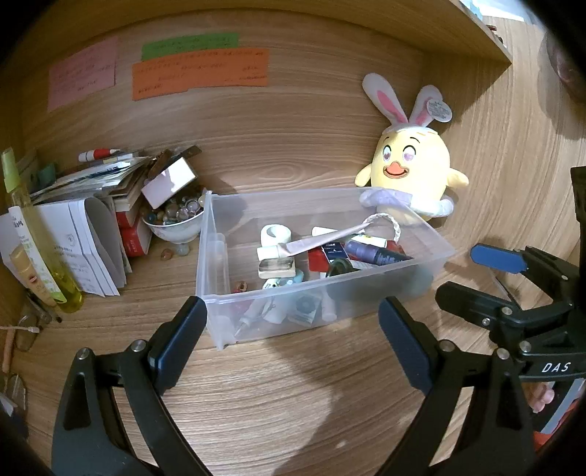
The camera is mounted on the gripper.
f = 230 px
When you look at this picture and think about how far things are from the camera, which would you say is nearer, the spot at pixel (398,383) or the spot at pixel (243,58)?
Answer:
the spot at pixel (398,383)
What's the distance from my viewpoint to the spot at pixel (104,266)?
Answer:
18.4 centimeters
camera to the spot at pixel (329,390) distance pls
Answer:
15.8 centimeters
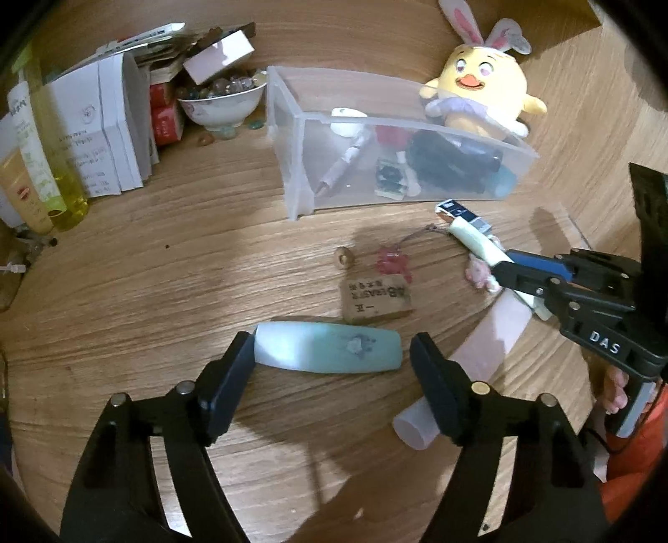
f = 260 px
When you look at this picture and think about how far things are from the camera, which would you say is nearer, the spot at pixel (393,335) or the spot at pixel (482,102)?
Answer:
the spot at pixel (393,335)
What's the distance from my viewpoint to the spot at pixel (434,454)?
Answer:
9.9 centimeters
camera to the spot at pixel (118,242) distance pls
Answer:
14.5 centimeters
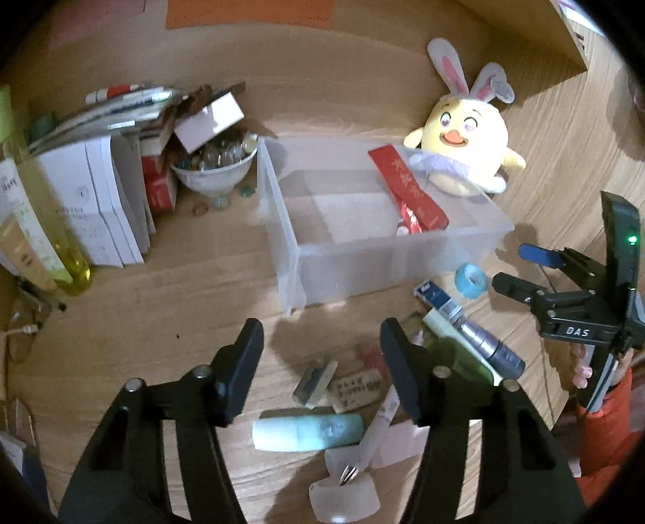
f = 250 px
When you look at this picture and think about how far things are from the camera, which would you say is nearer, the spot at pixel (273,299) or the spot at pixel (455,282)?
Answer:
the spot at pixel (273,299)
What's the distance from my viewpoint to the spot at pixel (456,327)?
Answer:
19.4 centimeters
camera to the spot at pixel (323,134) distance pls
Answer:
35.1 centimeters
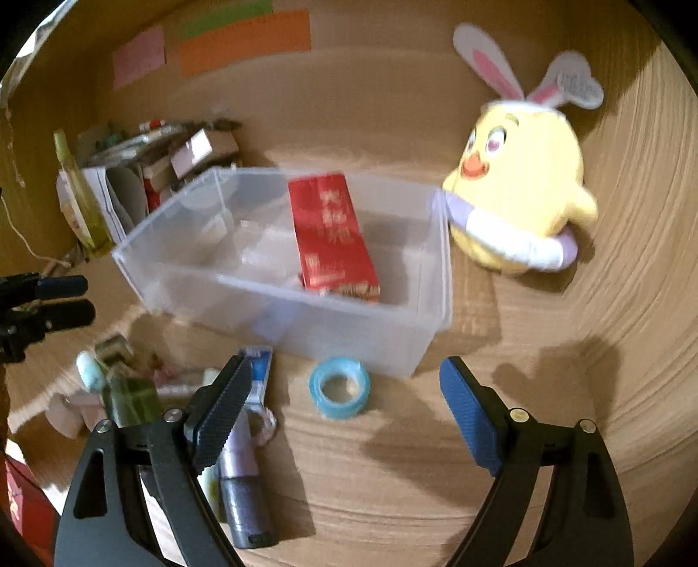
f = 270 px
When you look at this picture and think about how far things are from the camera, which would you say is nearer, the spot at pixel (314,309) or the spot at pixel (162,167)?
Answer:
the spot at pixel (314,309)
What's the distance from my viewpoint to the spot at pixel (198,349)?
Answer:
19.7 centimeters
camera to the spot at pixel (310,378) distance pls
Answer:
16.6 centimeters
